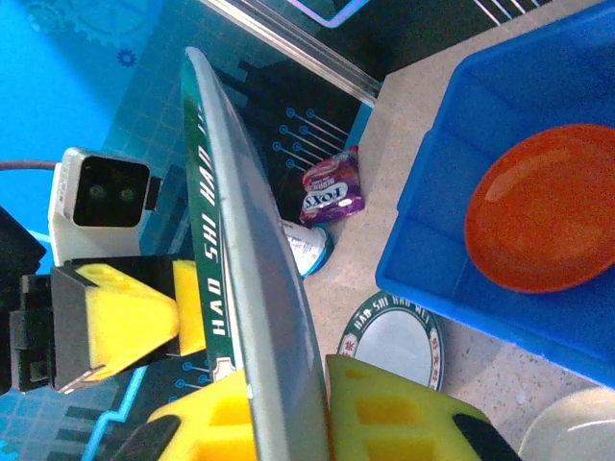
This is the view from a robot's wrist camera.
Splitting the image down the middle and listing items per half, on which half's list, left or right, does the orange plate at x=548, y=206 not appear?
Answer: left
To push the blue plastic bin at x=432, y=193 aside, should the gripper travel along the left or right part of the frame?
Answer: right
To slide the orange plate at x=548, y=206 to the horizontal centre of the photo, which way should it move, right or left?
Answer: left
